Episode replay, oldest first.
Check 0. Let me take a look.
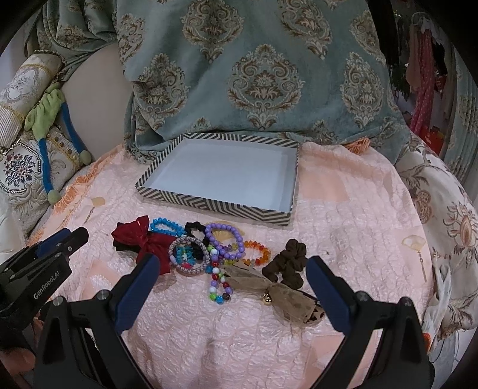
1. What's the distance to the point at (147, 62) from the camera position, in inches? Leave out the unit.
13.7
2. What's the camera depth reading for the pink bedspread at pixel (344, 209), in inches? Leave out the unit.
11.6
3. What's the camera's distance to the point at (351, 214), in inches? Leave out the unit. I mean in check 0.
11.2
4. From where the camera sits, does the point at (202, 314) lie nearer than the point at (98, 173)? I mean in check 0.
yes
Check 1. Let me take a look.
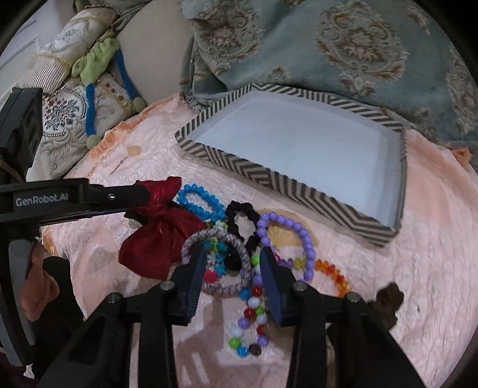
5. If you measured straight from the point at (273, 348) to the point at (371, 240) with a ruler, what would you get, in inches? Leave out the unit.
5.2
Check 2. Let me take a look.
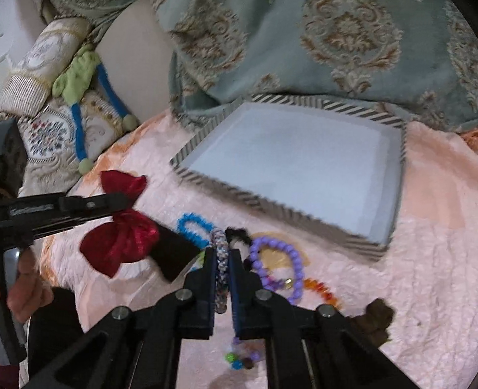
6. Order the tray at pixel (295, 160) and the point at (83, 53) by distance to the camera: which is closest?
tray at pixel (295, 160)
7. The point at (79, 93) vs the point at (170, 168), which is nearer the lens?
point at (170, 168)
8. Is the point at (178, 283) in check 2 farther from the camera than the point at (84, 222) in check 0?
no
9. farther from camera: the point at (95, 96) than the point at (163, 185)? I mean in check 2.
yes
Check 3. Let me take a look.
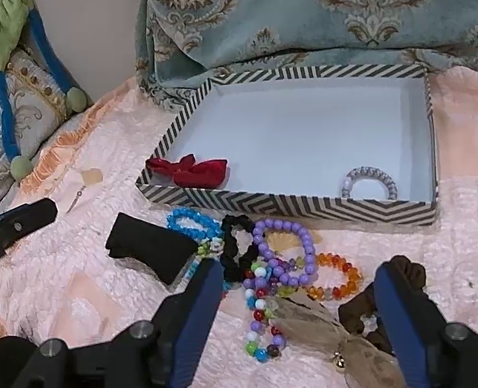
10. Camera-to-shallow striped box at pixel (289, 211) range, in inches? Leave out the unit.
11.9
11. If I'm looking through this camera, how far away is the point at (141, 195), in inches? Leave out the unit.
16.5
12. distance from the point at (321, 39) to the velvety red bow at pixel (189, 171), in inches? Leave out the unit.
10.7
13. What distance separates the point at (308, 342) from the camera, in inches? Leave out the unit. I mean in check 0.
5.9
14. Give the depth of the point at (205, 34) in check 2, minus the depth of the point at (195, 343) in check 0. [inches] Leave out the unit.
7.5
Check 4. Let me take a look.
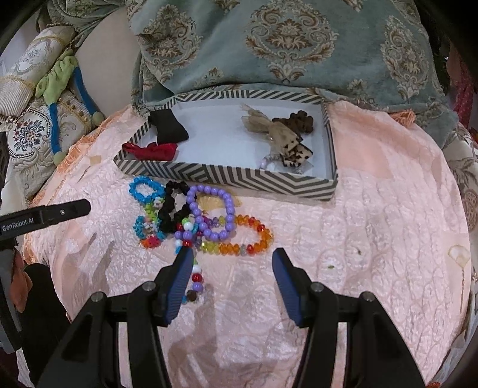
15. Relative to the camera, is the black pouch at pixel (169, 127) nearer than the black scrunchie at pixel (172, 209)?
no
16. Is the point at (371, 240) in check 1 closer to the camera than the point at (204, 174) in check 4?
yes
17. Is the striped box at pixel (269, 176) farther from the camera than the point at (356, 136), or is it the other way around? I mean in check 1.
point at (356, 136)
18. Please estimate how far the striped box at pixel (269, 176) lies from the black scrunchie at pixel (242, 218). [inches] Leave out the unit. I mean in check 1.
2.1
